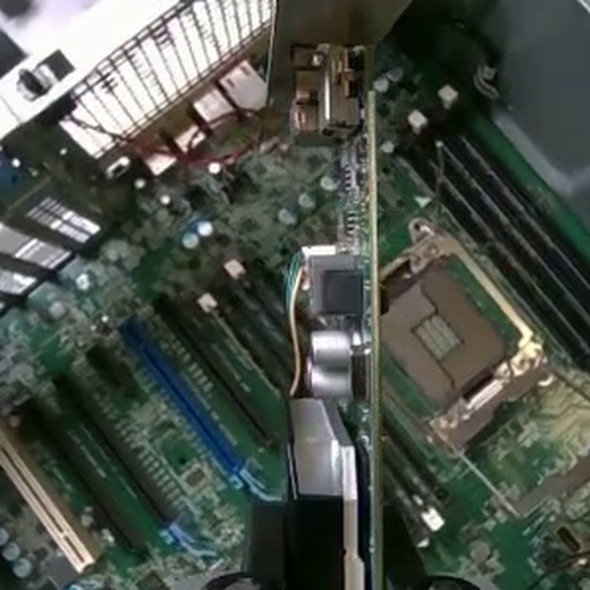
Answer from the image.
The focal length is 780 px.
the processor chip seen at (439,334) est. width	4.6 cm
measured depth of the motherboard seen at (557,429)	37.1 cm
